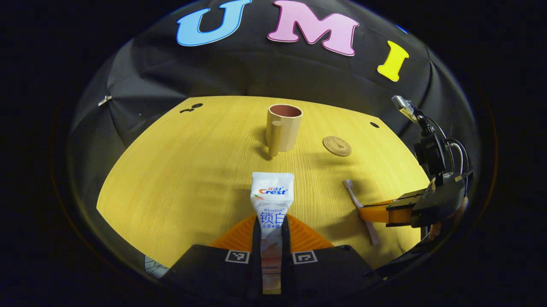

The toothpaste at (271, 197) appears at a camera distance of 0.139 m.
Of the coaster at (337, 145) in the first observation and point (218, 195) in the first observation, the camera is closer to point (218, 195) in the first observation.
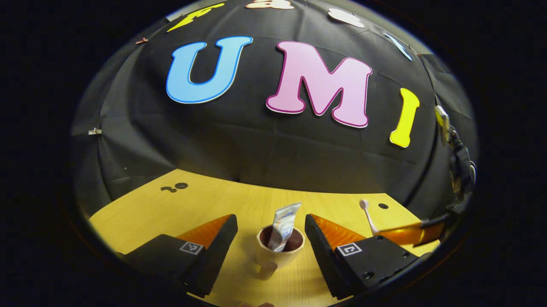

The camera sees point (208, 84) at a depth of 0.336 m.
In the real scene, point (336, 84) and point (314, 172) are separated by 0.342 m, point to point.
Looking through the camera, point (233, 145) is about 0.439 m away.
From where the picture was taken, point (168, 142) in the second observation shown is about 0.424 m away.
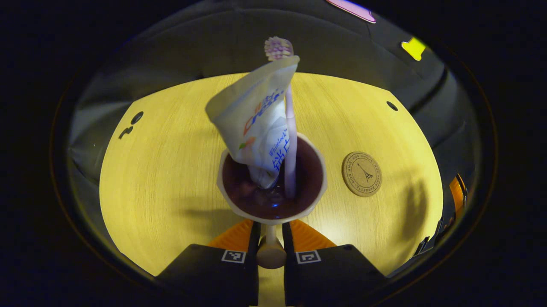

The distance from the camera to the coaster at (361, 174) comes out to 0.202 m.
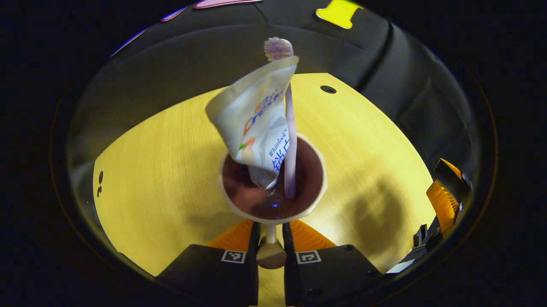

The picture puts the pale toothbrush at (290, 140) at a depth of 0.097 m.
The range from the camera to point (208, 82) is 0.256 m.
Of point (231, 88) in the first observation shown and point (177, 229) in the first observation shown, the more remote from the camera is point (231, 88) in the first observation shown.
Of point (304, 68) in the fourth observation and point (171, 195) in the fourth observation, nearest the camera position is point (171, 195) in the fourth observation.
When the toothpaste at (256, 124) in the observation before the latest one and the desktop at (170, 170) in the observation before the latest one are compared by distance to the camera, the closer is the toothpaste.
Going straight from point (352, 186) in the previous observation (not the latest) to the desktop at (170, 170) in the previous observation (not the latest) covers 0.306 m.
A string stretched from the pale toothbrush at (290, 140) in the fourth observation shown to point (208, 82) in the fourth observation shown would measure 0.301 m.
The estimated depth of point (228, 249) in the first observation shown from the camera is 0.075 m.
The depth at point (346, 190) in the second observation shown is 0.495 m.
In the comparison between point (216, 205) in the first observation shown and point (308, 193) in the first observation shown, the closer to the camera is point (216, 205) in the first observation shown.
